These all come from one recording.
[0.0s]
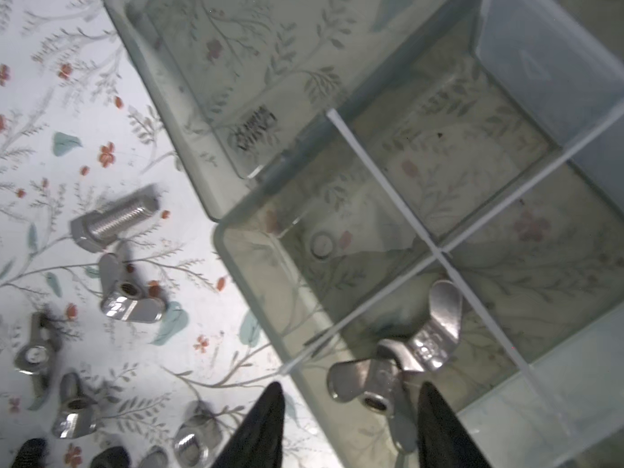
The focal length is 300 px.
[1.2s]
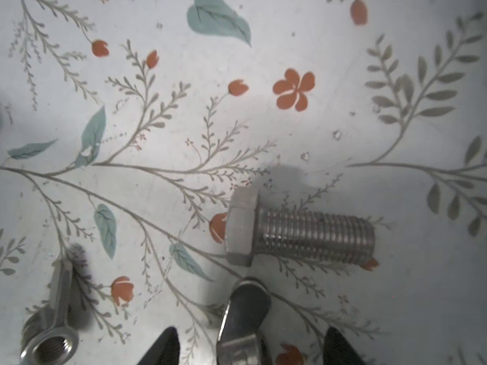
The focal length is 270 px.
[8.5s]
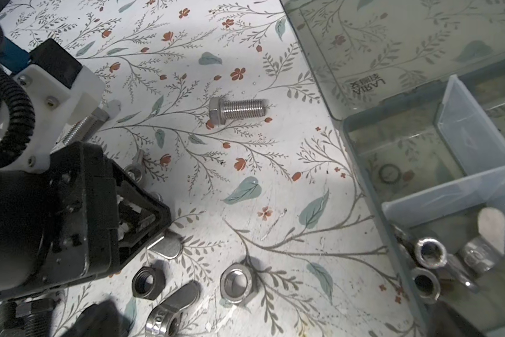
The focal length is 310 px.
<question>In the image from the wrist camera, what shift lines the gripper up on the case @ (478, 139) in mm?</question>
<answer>127 right, 4 up</answer>
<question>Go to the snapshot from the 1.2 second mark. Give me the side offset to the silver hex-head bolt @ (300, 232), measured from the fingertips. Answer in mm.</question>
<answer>18 right</answer>
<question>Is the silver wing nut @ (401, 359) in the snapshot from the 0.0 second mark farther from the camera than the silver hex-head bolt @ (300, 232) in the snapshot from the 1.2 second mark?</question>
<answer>yes</answer>
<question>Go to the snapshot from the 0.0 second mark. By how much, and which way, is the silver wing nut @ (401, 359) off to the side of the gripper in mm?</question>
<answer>25 right</answer>
